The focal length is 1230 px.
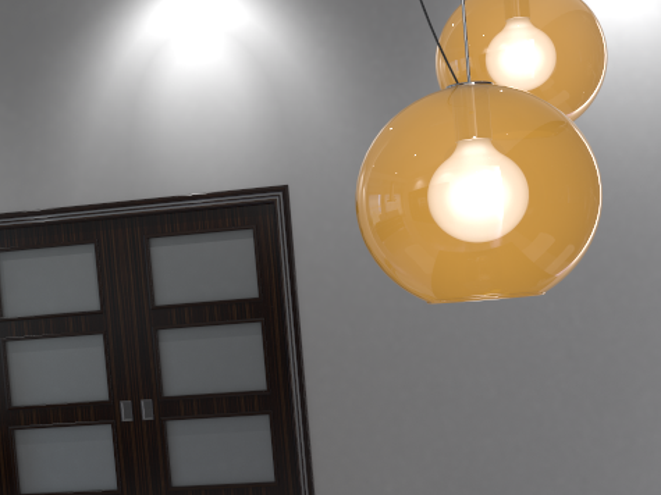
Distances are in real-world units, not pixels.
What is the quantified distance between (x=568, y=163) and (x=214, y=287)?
4.48 metres

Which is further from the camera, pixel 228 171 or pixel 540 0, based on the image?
pixel 228 171

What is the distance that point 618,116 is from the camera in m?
5.52

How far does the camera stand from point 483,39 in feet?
8.06

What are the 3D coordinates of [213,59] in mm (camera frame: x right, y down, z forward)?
(-552, -892, 6018)

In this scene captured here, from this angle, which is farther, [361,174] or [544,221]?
[361,174]

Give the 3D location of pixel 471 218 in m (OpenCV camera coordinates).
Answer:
(0.19, -0.04, 1.63)

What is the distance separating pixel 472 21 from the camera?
248 centimetres

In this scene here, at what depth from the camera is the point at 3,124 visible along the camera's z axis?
20.7ft

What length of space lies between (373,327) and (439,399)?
0.46 meters

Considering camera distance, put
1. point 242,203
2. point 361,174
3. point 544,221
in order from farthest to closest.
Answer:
point 242,203 > point 361,174 > point 544,221

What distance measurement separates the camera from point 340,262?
5.85 m

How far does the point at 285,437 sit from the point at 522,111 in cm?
442

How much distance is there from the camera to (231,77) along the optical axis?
236 inches

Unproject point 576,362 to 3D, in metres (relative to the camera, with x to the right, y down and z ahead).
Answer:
(1.12, 0.52, 5.55)

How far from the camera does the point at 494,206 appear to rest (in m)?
1.62

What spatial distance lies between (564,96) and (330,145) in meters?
3.43

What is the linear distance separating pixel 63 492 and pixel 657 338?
3.03m

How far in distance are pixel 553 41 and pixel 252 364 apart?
149 inches

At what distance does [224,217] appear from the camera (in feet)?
19.8

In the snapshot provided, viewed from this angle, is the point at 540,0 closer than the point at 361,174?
No

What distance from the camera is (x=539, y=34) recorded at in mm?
2427

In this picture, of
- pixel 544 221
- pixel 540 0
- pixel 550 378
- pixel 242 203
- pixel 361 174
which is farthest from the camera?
pixel 242 203
